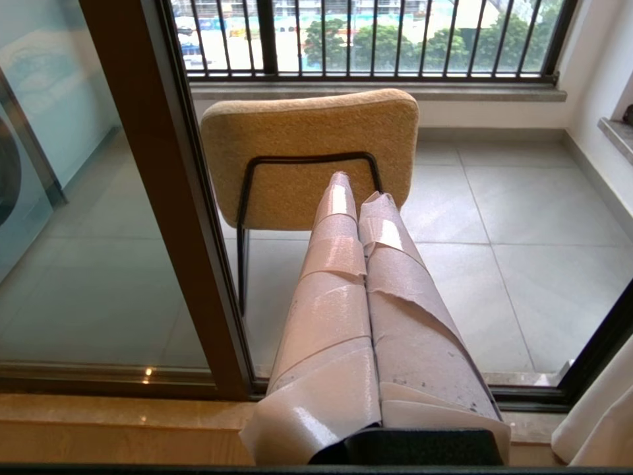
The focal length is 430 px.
<question>Which is nearest the camera out of the surface at (x=535, y=95) and the polished stone threshold located at (x=61, y=408)?
A. the polished stone threshold located at (x=61, y=408) B. the surface at (x=535, y=95)</question>
<answer>A</answer>
<question>Which is nearest the camera out of the surface at (x=257, y=181) and the surface at (x=498, y=354)?
A. the surface at (x=498, y=354) B. the surface at (x=257, y=181)</question>
<answer>B</answer>
<question>Which is nearest the camera out of the surface at (x=498, y=49) and the surface at (x=153, y=374)?
A. the surface at (x=498, y=49) B. the surface at (x=153, y=374)</question>
<answer>B</answer>
<question>Which is nearest the camera out of the surface at (x=267, y=196) and the surface at (x=235, y=74)?
A. the surface at (x=235, y=74) B. the surface at (x=267, y=196)</question>
<answer>B</answer>
